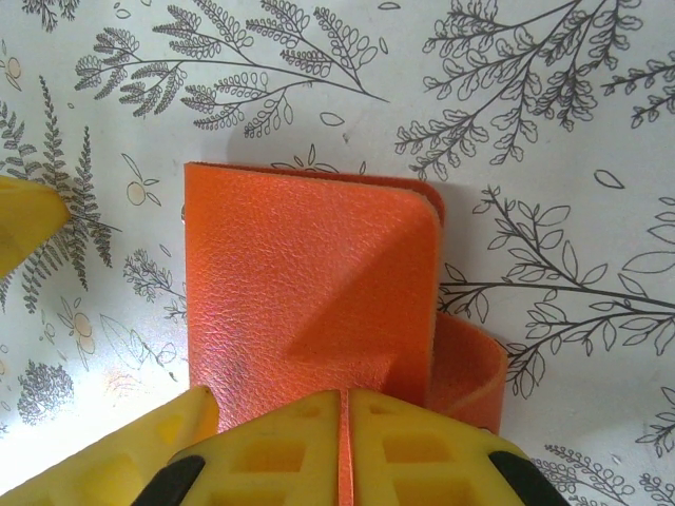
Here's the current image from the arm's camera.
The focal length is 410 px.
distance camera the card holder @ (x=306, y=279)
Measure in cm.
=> 9.4 cm
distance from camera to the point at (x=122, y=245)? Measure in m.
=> 0.144 m
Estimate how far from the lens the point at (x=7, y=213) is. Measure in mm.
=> 134 mm
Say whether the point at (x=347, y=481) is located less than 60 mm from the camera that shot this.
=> nope
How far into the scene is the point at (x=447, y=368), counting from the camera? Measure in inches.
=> 3.7 in
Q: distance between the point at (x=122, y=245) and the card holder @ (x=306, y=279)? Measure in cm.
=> 8.6 cm
